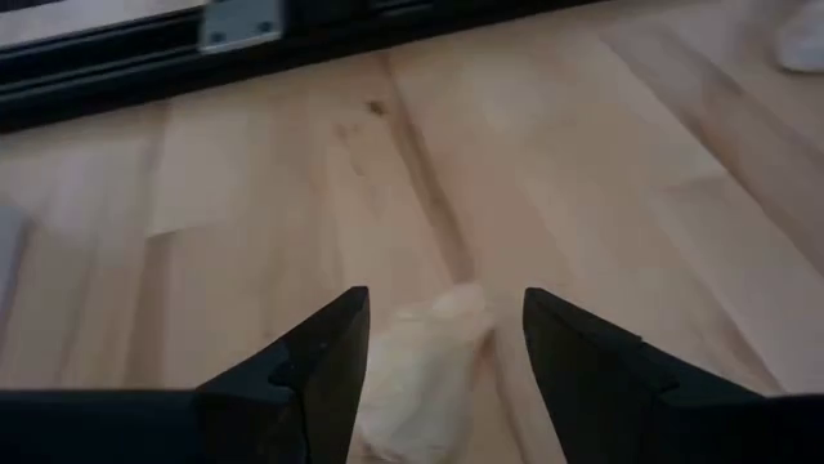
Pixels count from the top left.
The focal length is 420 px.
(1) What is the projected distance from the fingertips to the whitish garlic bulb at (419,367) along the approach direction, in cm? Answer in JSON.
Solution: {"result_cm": 3.2}
